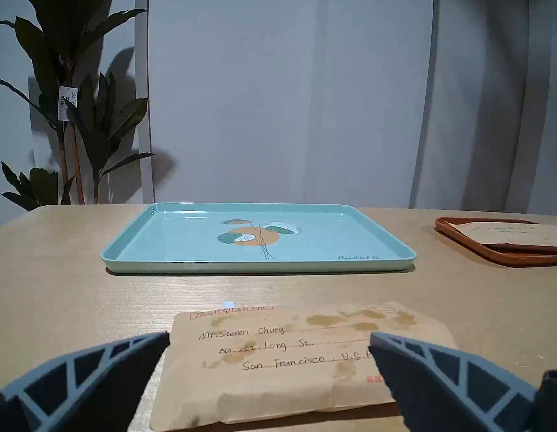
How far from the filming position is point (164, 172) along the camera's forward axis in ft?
5.156

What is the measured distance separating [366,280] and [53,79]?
4.248 ft

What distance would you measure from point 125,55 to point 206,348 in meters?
1.418

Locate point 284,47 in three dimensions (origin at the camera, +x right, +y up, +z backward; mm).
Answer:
(30, 806, -1490)

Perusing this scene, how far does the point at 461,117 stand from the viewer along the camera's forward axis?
170.3 centimetres

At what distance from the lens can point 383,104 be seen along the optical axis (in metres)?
1.448

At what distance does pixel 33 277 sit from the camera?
0.279 meters

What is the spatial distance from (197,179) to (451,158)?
4.681ft

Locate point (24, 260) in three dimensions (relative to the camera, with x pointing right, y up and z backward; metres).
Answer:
(-0.284, -0.045, -0.311)

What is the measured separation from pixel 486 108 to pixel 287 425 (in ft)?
6.869

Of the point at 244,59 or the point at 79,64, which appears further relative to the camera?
the point at 244,59

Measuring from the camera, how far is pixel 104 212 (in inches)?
19.51

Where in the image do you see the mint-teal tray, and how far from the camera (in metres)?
(159,239), 0.387 metres

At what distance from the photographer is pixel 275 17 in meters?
1.450

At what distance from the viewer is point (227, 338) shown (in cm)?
18.1

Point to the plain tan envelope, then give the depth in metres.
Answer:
(513, 232), 0.420 metres

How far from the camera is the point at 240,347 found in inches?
6.82

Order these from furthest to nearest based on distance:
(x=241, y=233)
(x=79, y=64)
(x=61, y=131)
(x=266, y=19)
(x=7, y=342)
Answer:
(x=266, y=19)
(x=79, y=64)
(x=61, y=131)
(x=241, y=233)
(x=7, y=342)
